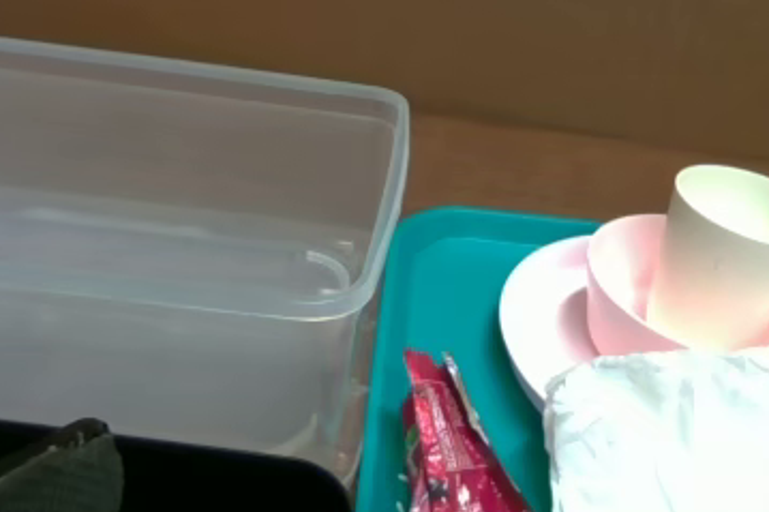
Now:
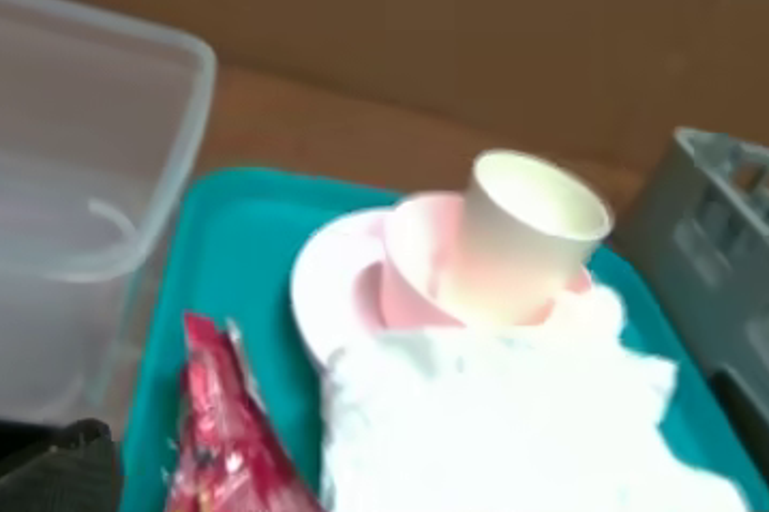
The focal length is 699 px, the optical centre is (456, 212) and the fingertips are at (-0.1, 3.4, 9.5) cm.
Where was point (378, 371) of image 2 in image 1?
[599, 400]
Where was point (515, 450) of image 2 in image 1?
[758, 482]
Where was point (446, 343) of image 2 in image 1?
[670, 369]
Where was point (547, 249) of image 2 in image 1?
[765, 263]
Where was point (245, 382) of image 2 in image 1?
[467, 415]
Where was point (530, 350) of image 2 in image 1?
[764, 373]
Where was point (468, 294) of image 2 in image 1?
[681, 315]
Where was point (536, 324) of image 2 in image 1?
[765, 344]
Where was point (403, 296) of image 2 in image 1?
[613, 321]
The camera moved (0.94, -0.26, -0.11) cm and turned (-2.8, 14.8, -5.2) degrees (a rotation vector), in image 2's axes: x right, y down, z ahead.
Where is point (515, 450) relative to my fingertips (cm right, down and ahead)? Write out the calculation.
Match in image 1: (758, 482)
Lens distortion: small, but the point shifts too little to triangulate reliably
Depth ≈ 27.8 cm
Right of the camera = (x - centre x) · depth / focal length = (515 - 456) · 27.8 / 699 = 2.3 cm
Down from the camera = (y - centre y) · depth / focal length = (450 - 212) · 27.8 / 699 = 9.5 cm
From the fingertips = (right, down, depth) - fingertips = (2.3, 9.5, 27.8) - (-0.1, 3.4, 9.5) = (2.4, 6.1, 18.3) cm
Between the fingers? no
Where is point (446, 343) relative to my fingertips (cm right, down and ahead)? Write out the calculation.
Match in image 1: (670, 369)
Lens distortion: small
Corrected for the turn = (670, 369) rotated by (2.8, -14.8, 5.2) degrees = (470, 338)
Shift in x = 470 - 446 = 24 px
Pixels from centre = 470 - 456 = 14 px
Depth = (focal length · move right - pixels from centre · move ahead) / shift = (699 · 0.94 - 14 · (-0.11)) / 24 = (657.06 - (-1.54)) / 24 = 658.6 / 24 = 27.4 cm
Right of the camera = (x - centre x) · depth / focal length = (446 - 456) · 27.4 / 699 = -0.4 cm
Down from the camera = (y - centre y) · depth / focal length = (343 - 212) · 27.4 / 699 = 5.1 cm
From the fingertips = (right, down, depth) - fingertips = (-0.4, 5.1, 27.4) - (-0.1, 3.4, 9.5) = (-0.3, 1.7, 17.9) cm
Between the fingers? no
